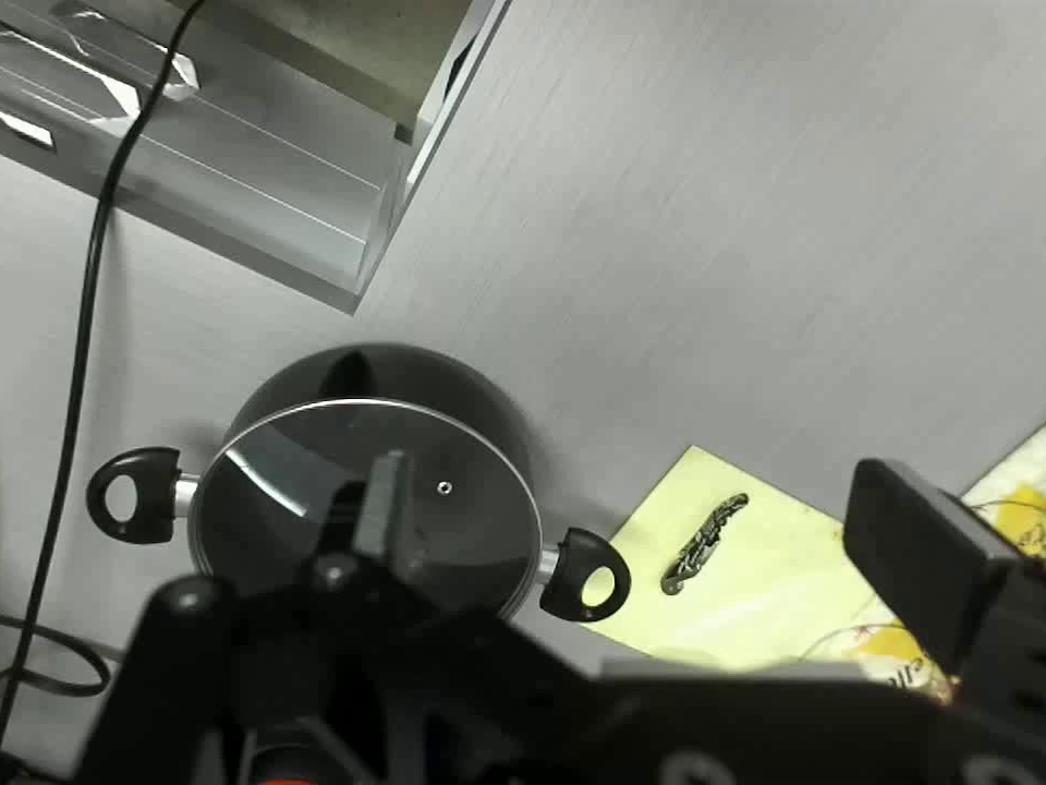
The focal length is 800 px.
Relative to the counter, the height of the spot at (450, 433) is 0.115 metres.
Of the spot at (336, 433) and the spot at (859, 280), the spot at (336, 433) is higher.
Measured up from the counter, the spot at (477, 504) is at 0.117 metres.
